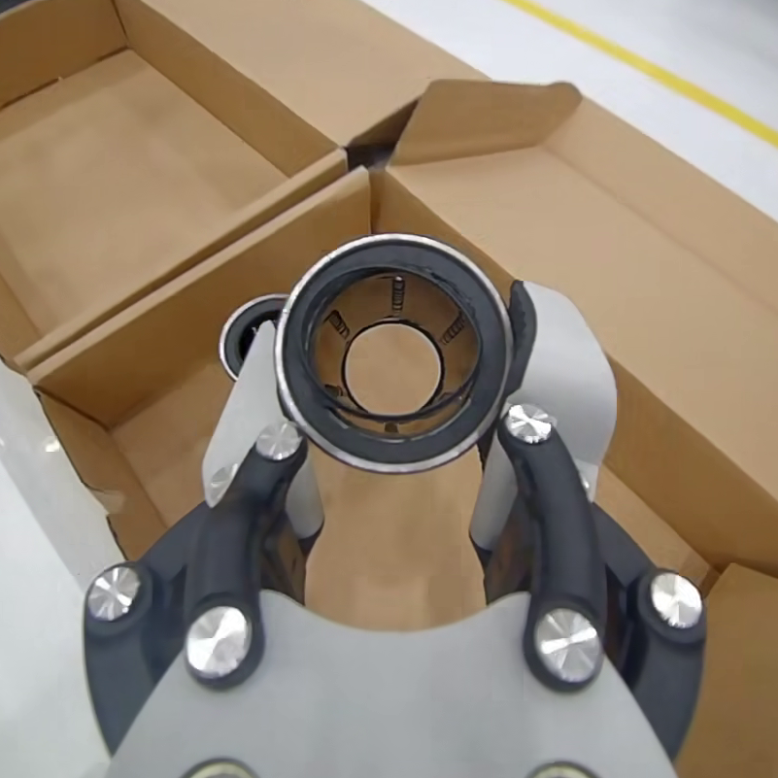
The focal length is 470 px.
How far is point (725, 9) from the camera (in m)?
1.882
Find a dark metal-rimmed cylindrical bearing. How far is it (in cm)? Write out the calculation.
Pixel: (238, 333)
Edges: (222, 363), (270, 294)
Size in the image = √((270 - 222)² + (363 - 294)²) = 84 px
Real size ≈ 4.2 cm
Depth = focal length × real size / size in the image = 470 × 4.2 / 84 = 23.5 cm
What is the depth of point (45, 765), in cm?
19.3
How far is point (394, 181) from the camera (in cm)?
28.2
